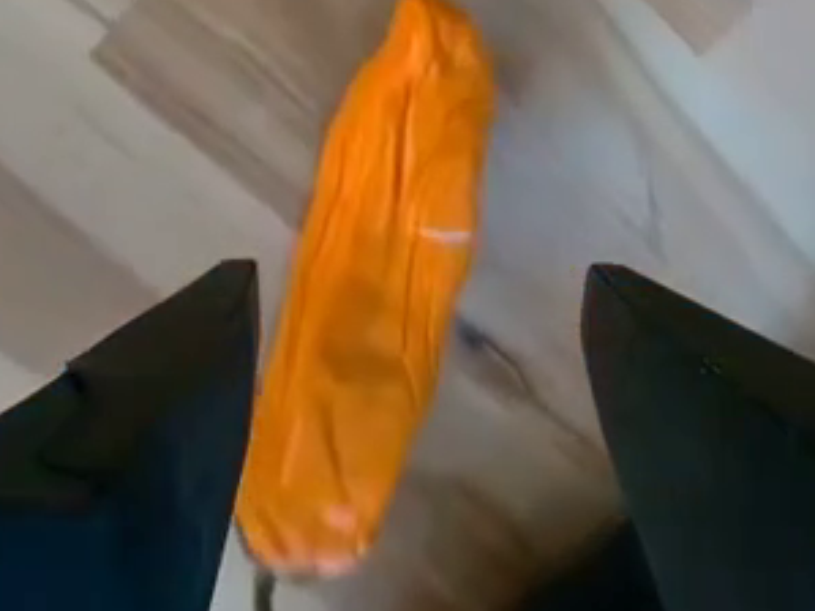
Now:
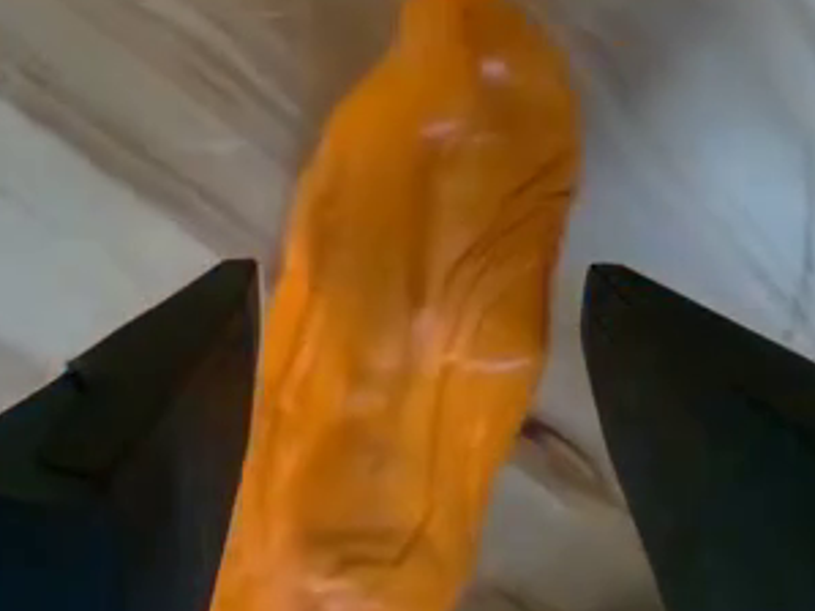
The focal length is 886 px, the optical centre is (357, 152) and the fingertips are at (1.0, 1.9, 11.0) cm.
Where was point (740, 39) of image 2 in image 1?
[578, 51]
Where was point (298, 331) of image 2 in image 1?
[324, 225]
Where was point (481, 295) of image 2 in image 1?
[437, 180]
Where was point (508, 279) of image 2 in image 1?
[453, 167]
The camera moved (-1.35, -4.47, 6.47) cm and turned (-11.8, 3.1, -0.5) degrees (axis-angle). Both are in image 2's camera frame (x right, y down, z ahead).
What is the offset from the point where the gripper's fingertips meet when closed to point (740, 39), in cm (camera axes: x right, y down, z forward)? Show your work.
Same point in image 1: (578, 51)
Lens distortion: small
With the camera's turn undone = (578, 51) rotated by (11.8, -3.1, 0.5) degrees = (538, -137)
Parallax in x = 538 - 740 = -202 px
Pixels from centre = 538 - 357 = 181 px
Depth = (focal length · move right - pixels from centre · move ahead) / parallax = (886 · (-1.35) - 181 · 6.47) / (-202) = (-1196.1 - 1171.07) / (-202) = -2367.17 / (-202) = 11.7 cm
Right of the camera = (x - centre x) · depth / focal length = (740 - 357) · 11.7 / 886 = 5.1 cm
Down from the camera = (y - centre y) · depth / focal length = (39 - 152) · 11.7 / 886 = -1.5 cm
Offset = (right, down, depth) - fingertips = (5.1, -1.5, 11.7) - (1.0, 1.9, 11.0) = (4.1, -3.4, 0.7) cm
Would closing now pinch that exact spot? no
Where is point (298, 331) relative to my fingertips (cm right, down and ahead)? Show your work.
Same point in image 1: (324, 225)
Lens distortion: small
With the camera's turn undone = (324, 225) rotated by (11.8, -3.1, 0.5) degrees = (276, 41)
Parallax in y = 41 - 331 = -290 px
Pixels from centre = 41 - 152 = -111 px
Depth = (focal length · move down - pixels from centre · move ahead) / parallax = (886 · (-4.47) - (-111) · 6.47) / (-290) = (-3960.42 - (-718.17)) / (-290) = -3242.25 / (-290) = 11.2 cm
Right of the camera = (x - centre x) · depth / focal length = (298 - 357) · 11.2 / 886 = -0.7 cm
Down from the camera = (y - centre y) · depth / focal length = (331 - 152) · 11.2 / 886 = 2.3 cm
Offset = (right, down, depth) - fingertips = (-0.7, 2.3, 11.2) - (1.0, 1.9, 11.0) = (-1.7, 0.4, 0.2) cm
Would closing now pinch that exact spot? yes
